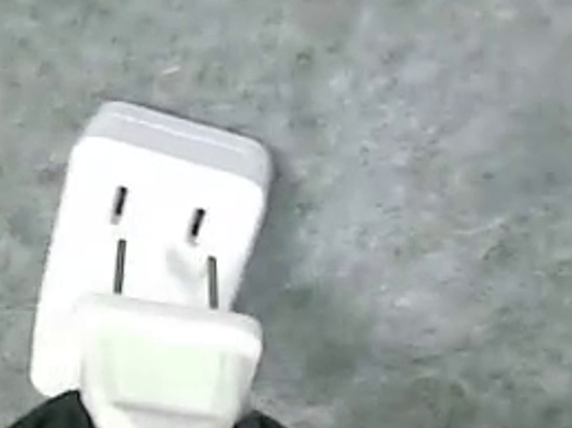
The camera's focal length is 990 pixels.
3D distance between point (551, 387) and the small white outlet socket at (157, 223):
8.0 cm
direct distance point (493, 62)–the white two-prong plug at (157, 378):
7.3 cm
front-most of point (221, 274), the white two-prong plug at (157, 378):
The white two-prong plug at (157, 378)
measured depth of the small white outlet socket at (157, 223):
14.9 cm
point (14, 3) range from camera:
15.6 cm
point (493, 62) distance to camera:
15.7 cm
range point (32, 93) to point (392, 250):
6.6 cm
